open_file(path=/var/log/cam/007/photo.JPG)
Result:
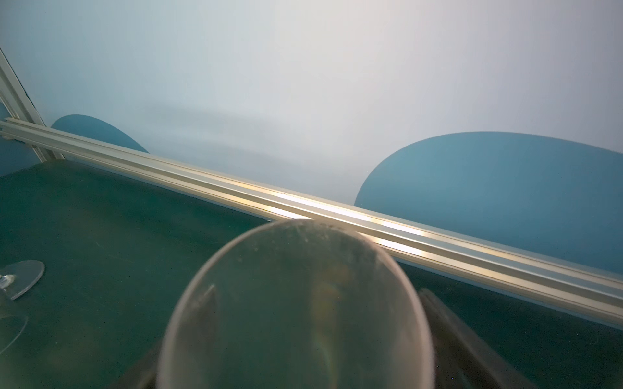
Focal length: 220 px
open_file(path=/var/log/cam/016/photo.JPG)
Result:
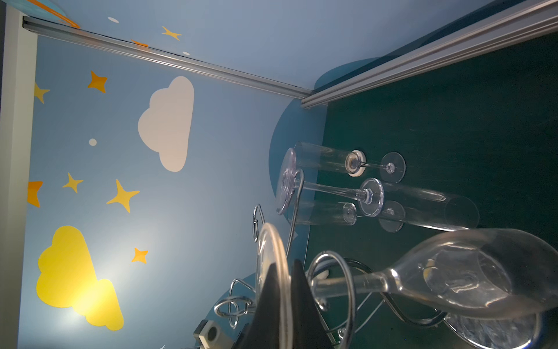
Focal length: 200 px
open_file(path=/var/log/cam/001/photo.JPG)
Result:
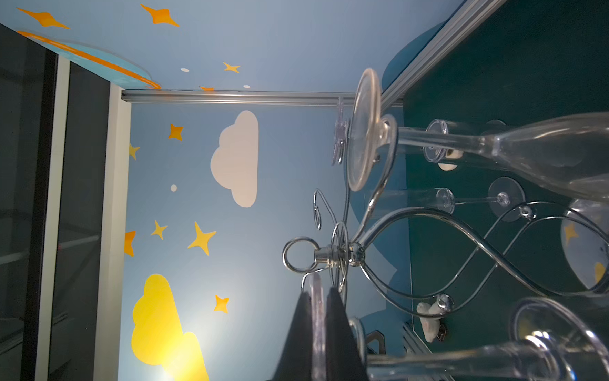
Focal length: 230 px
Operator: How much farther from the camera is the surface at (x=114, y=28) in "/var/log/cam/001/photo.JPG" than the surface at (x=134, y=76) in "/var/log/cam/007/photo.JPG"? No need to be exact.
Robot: 10 cm
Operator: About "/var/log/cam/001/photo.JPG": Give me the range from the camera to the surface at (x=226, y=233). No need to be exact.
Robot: 81 cm
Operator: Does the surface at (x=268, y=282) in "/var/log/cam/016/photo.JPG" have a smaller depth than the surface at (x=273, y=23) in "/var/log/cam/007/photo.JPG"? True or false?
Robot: True
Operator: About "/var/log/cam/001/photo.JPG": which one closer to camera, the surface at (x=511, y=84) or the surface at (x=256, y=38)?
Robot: The surface at (x=511, y=84)
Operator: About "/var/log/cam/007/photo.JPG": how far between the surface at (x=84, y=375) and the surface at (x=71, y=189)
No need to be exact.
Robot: 39 cm
